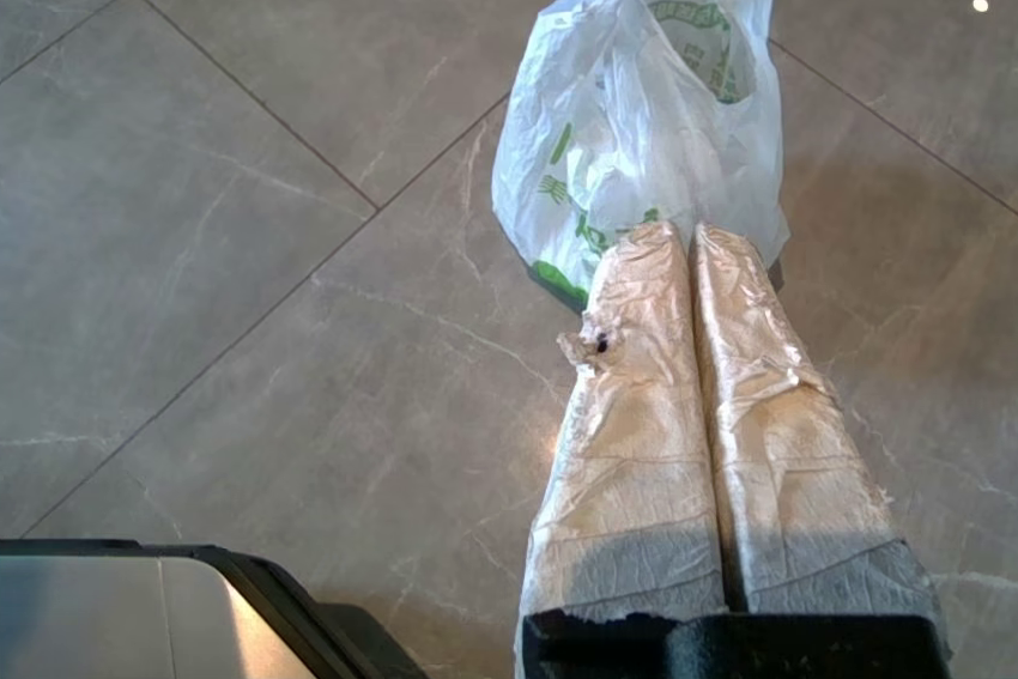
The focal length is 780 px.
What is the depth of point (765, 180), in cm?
54.9
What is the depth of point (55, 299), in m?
0.74
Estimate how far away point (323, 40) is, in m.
0.84
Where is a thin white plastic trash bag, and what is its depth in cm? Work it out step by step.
Pixel: (638, 144)
Endpoints: (514, 86), (774, 70)
Span in pixels = sqrt((774 - 514)^2 + (86 - 70)^2) = 260 px
Real span: about 17.5 cm
Distance from the camera = focal length * real span / span in pixels = 780 * 17.5 / 260 = 52.5 cm
